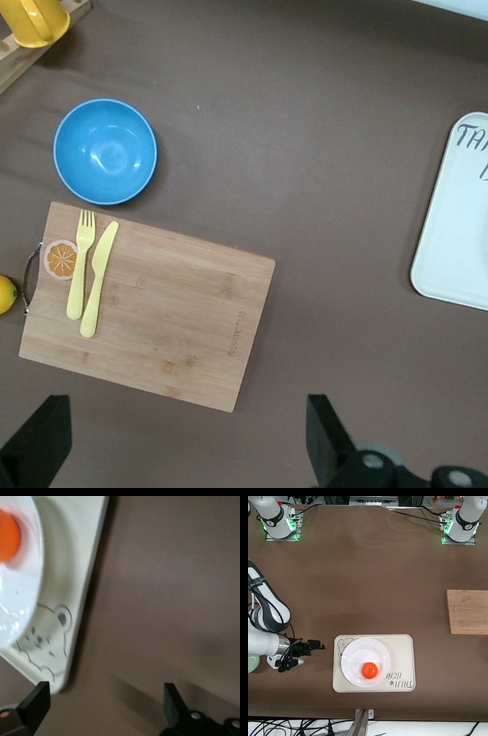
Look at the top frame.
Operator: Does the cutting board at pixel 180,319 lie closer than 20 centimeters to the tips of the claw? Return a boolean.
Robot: false
